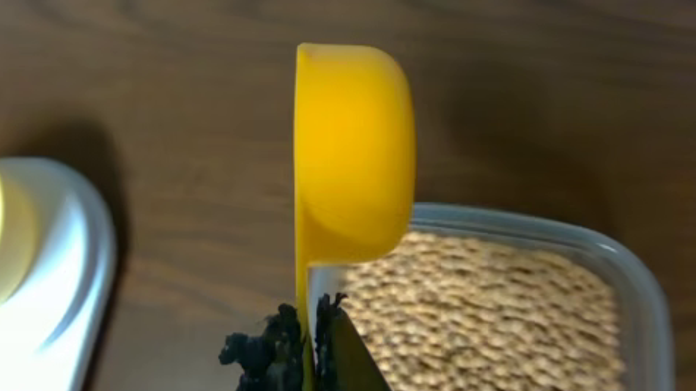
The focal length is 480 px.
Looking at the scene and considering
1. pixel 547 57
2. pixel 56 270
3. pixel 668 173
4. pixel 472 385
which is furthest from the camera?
pixel 547 57

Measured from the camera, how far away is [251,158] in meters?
0.339

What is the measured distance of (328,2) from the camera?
370mm

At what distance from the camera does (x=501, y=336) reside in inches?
9.92

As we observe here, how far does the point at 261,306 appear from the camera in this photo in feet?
1.016

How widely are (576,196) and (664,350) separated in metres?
0.115

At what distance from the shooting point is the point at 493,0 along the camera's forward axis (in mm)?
361

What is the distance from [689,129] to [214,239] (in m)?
0.318

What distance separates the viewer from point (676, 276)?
0.991 ft

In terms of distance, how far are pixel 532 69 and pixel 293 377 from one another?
0.323 metres

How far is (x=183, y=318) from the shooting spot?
311 millimetres

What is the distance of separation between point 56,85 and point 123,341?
8.60 inches

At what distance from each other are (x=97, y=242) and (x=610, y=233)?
32.7cm

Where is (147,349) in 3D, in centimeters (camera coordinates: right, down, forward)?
(-13.4, 10.3, 30.7)

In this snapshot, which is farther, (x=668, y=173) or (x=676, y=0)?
(x=676, y=0)

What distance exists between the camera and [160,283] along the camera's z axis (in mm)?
318

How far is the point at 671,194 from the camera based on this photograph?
0.315 m

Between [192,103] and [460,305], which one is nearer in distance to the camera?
[460,305]

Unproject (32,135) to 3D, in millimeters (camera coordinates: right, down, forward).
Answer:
(-254, -48, 356)

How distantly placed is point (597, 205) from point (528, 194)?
1.61 inches

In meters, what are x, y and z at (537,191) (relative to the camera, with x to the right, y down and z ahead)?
(0.120, -0.003, 0.320)

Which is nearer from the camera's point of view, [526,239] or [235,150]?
[526,239]

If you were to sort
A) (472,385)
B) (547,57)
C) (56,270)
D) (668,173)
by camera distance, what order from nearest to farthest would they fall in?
(472,385) < (56,270) < (668,173) < (547,57)
